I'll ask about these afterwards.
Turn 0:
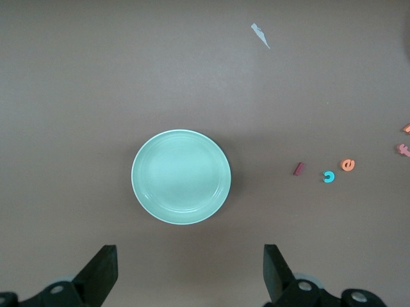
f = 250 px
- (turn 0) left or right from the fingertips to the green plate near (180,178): left
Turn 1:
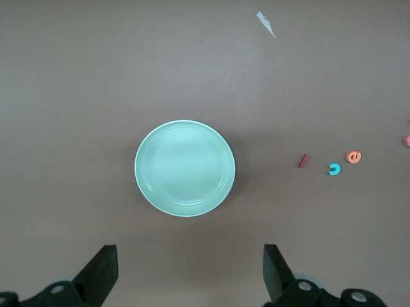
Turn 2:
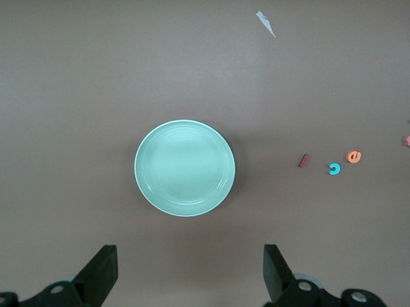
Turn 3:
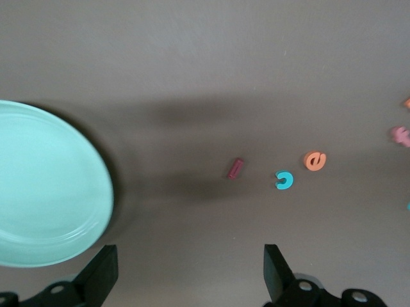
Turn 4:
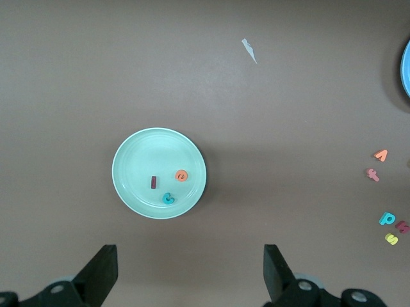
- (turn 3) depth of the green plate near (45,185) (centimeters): 29
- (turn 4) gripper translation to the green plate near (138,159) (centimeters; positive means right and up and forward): -14, 2, 37
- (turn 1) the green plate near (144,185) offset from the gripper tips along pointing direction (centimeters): 34
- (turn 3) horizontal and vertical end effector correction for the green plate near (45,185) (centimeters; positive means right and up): -18, 2
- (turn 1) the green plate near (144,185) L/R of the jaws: left
